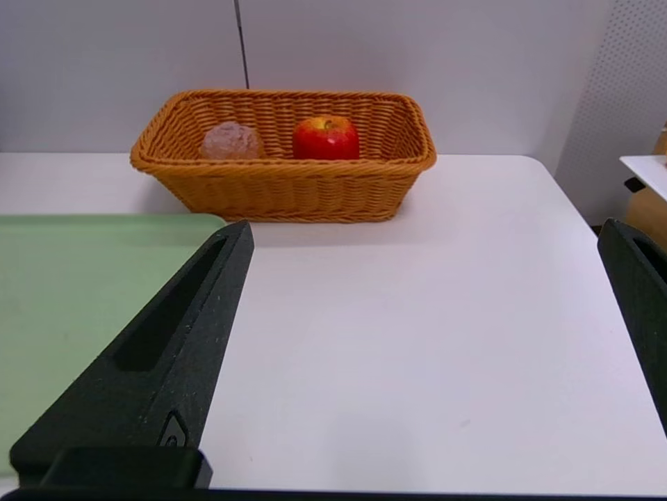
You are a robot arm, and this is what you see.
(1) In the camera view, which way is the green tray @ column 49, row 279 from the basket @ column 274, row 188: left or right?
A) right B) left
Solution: B)
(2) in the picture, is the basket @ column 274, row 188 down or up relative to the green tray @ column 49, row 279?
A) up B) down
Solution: A)
